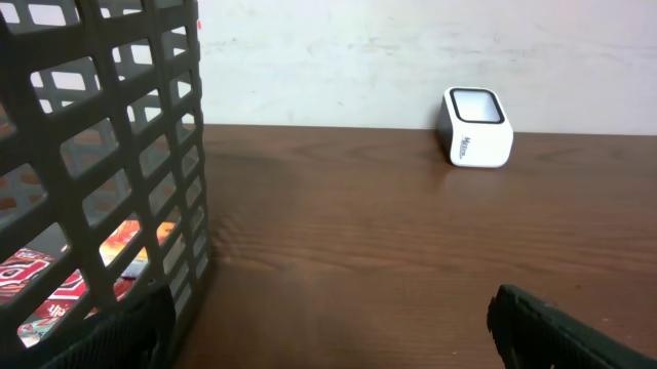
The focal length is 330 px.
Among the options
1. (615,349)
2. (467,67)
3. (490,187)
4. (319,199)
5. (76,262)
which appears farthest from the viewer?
(467,67)

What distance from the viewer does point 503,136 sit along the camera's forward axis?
0.474 metres

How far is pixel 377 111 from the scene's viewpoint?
0.600 meters

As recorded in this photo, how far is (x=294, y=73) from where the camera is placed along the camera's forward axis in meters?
0.564

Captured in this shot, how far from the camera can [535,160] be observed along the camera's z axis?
0.527 meters

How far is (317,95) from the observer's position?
585 mm

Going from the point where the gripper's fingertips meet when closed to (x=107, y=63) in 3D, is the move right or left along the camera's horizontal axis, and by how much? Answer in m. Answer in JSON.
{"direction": "left", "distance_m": 0.085}

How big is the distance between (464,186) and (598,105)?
362 millimetres

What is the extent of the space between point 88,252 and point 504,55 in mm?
619

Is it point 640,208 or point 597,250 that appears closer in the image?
point 597,250

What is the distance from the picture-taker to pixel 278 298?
29.1cm

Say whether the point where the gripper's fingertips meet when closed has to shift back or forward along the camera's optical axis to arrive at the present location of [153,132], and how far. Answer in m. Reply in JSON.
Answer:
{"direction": "forward", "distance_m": 0.072}

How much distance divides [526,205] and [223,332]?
0.381m

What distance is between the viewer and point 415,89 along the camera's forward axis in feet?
1.901

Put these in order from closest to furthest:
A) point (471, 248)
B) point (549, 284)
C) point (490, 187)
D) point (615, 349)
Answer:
1. point (615, 349)
2. point (549, 284)
3. point (471, 248)
4. point (490, 187)

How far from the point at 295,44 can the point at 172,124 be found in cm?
40.7

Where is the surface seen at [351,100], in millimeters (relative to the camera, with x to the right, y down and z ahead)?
(37, -149, 590)

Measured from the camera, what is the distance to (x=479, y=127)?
47.5cm

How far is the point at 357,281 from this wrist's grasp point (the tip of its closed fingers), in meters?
0.223

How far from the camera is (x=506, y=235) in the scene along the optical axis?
1.219 feet

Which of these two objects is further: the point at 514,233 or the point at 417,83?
the point at 417,83

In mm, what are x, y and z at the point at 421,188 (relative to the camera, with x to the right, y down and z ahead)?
(122, 4, 449)

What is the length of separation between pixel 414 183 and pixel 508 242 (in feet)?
0.457

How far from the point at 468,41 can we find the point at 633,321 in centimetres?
43.6

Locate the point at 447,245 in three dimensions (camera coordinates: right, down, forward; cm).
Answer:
(12.4, 6.4, 35.4)

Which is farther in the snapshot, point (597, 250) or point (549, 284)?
point (597, 250)

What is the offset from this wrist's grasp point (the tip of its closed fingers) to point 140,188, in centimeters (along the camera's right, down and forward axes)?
(-9.2, -3.2, 6.7)
